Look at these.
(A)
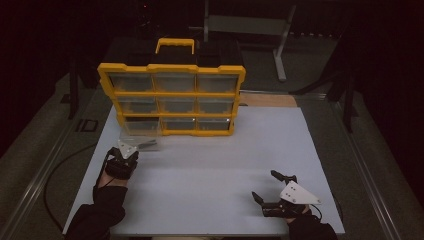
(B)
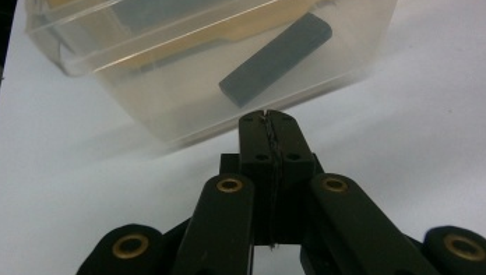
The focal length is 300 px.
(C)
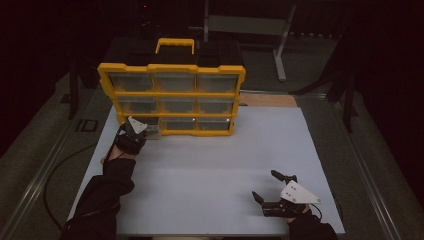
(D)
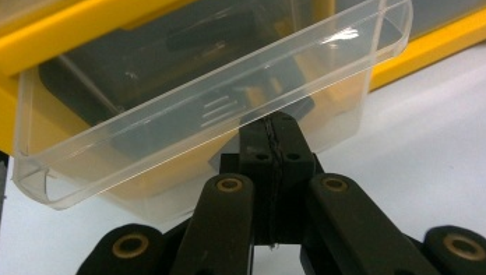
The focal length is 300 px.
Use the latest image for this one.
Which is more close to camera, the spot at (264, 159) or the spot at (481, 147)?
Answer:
It's the spot at (264, 159).
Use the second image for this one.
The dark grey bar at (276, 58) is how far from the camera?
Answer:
131 mm, roughly.
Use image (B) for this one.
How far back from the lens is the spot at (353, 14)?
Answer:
Roughly 121 mm from the viewpoint.
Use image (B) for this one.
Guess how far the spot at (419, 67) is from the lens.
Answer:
It's about 168 mm away.
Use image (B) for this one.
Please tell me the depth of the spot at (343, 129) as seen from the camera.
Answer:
I'd estimate 157 mm.
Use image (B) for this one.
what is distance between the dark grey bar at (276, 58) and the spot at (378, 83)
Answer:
Approximately 71 mm.
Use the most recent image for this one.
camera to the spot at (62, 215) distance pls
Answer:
Around 192 mm.
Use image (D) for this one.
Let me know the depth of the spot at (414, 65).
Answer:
Around 173 mm.
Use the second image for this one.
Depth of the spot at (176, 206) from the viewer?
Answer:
152 mm from the camera.
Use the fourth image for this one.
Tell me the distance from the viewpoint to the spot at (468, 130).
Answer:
The depth is 164 mm.
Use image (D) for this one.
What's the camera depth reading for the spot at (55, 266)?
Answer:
Somewhere near 177 mm.
